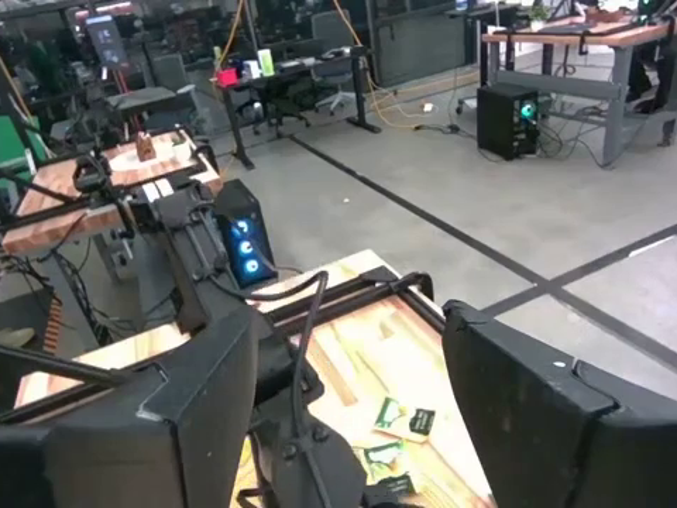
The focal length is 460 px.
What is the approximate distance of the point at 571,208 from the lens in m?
2.796

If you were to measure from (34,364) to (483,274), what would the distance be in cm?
207.2

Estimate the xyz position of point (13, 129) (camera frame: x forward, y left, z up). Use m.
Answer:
(2.593, 1.922, 0.738)

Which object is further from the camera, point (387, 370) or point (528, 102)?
point (528, 102)

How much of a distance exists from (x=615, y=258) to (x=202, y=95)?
12.728 ft

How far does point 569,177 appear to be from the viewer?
10.347 ft

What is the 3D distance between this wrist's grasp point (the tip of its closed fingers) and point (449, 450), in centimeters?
56.3

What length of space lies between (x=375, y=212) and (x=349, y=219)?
0.639ft

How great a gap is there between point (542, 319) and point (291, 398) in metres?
1.917

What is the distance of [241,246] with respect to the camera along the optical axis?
2323mm

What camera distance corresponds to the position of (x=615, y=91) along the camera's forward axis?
297.1cm

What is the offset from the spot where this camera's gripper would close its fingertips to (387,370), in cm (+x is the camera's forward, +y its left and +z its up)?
(62.9, -7.1, -16.8)

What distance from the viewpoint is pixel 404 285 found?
0.894 metres

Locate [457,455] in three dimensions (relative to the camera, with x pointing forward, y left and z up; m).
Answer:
(0.594, -0.151, -0.257)

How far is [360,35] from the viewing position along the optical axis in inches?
196.82

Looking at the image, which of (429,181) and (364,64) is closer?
(429,181)

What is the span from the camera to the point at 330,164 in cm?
414.3

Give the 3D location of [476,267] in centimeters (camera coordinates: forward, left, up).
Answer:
(242.6, -71.1, -6.9)

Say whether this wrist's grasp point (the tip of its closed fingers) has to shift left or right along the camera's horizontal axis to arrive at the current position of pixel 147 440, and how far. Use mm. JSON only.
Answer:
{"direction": "left", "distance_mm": 27}

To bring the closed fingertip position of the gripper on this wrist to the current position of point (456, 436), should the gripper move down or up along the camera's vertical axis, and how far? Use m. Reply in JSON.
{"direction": "down", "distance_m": 0.225}

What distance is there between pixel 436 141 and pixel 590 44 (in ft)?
4.905

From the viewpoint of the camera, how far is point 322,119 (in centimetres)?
537.3

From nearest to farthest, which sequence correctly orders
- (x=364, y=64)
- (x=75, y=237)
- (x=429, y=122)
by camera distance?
(x=75, y=237)
(x=429, y=122)
(x=364, y=64)

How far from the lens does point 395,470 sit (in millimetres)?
580

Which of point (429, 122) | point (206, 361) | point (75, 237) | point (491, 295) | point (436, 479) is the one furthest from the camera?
point (429, 122)

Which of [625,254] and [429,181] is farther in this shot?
[429,181]

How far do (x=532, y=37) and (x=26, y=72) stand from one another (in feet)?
13.108
